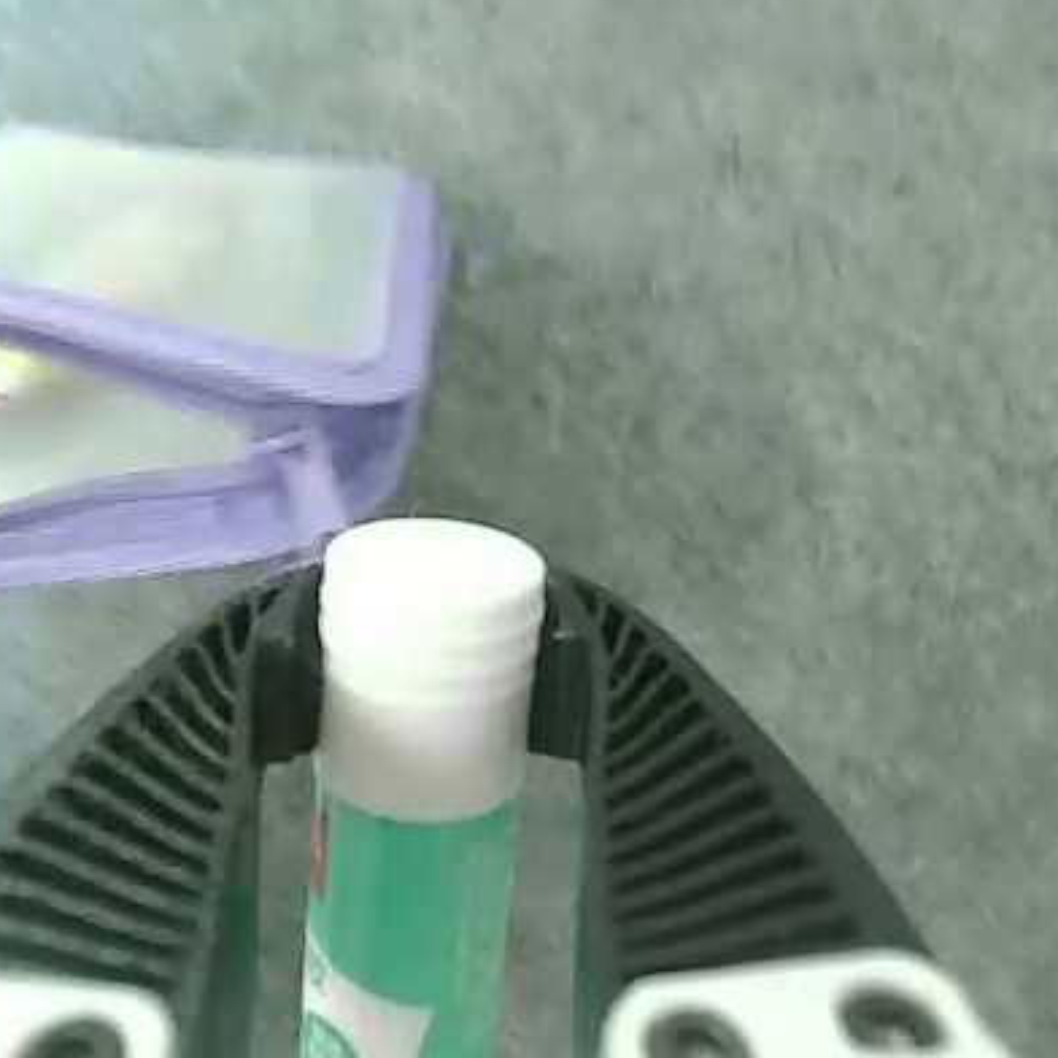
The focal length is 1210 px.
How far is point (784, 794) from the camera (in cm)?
9.8
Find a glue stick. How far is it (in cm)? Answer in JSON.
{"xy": [433, 605], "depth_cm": 12.0}
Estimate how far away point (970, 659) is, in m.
0.318
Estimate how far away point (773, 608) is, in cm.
32.5
